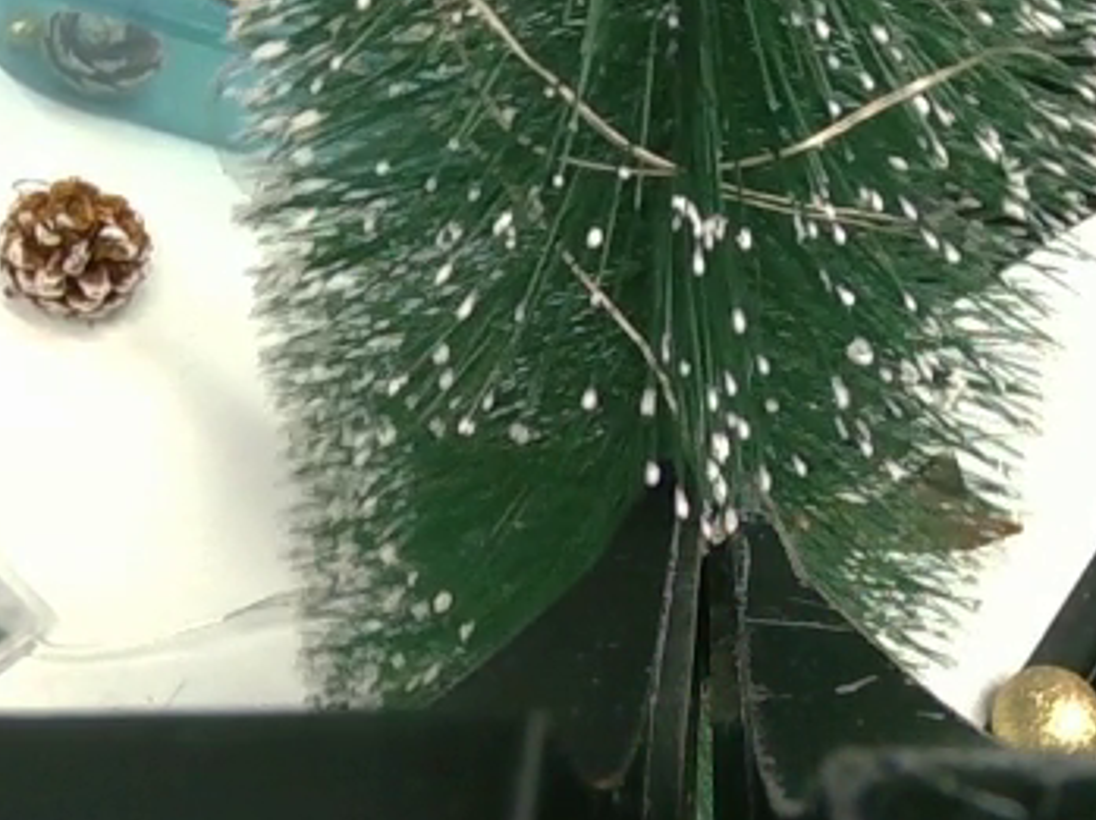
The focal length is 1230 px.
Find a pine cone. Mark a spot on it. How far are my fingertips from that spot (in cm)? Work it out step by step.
Where the fingertips would meet: pixel (703, 507), depth ≈ 14.9 cm
Pine cone: pixel (73, 237), depth ≈ 37.5 cm
Ahead = object depth - fingertip depth = 37.5 - 14.9 = 22.6 cm
Right of the fingertips ≈ -19.2 cm
Down from the fingertips ≈ -5.3 cm
Straight-line distance = √(ahead² + right² + down²) = √(22.6² + (-19.2)² + (-5.3)²) = 30.1 cm
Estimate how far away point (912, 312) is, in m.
0.140
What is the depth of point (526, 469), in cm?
14.4
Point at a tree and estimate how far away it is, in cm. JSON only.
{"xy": [689, 76], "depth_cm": 12.2}
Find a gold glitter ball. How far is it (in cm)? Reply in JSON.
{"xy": [1044, 708], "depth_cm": 40.9}
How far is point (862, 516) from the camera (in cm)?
15.0
